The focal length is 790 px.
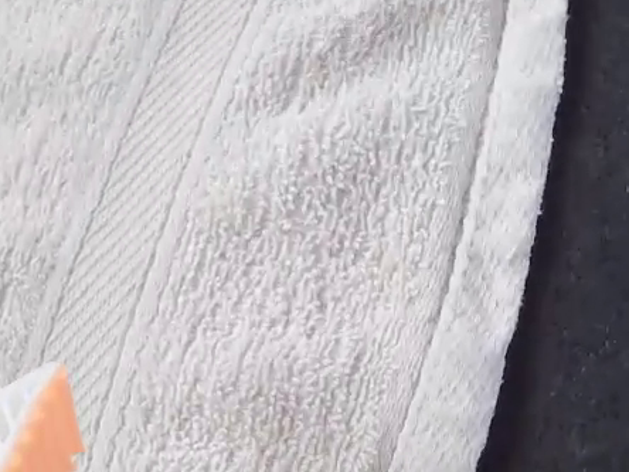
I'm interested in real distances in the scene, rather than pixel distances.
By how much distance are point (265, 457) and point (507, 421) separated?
43 mm

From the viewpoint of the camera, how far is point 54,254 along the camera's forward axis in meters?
0.158

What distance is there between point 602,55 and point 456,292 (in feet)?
0.204

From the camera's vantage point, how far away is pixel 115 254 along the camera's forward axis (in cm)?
15.5

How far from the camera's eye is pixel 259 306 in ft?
0.476

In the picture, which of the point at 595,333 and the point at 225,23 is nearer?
the point at 595,333

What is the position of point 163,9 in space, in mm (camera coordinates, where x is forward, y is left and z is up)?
(177, 37, 55)

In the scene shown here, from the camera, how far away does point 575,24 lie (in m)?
0.157

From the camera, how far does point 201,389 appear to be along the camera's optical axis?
14.1cm

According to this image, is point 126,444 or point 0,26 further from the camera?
point 0,26

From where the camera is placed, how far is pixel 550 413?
5.12 inches

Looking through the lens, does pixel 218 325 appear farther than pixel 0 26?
No

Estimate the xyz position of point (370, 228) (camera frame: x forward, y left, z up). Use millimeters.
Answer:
(147, -10, 1)

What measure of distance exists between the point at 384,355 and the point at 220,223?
0.136ft

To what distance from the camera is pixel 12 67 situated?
0.594ft

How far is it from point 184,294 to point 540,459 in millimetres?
73

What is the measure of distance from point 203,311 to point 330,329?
0.025 metres

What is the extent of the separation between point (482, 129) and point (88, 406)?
9.5cm

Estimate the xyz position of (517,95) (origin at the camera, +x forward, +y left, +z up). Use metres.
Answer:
(0.152, -0.041, 0.029)

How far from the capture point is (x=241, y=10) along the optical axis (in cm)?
17.2

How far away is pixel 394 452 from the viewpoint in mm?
131
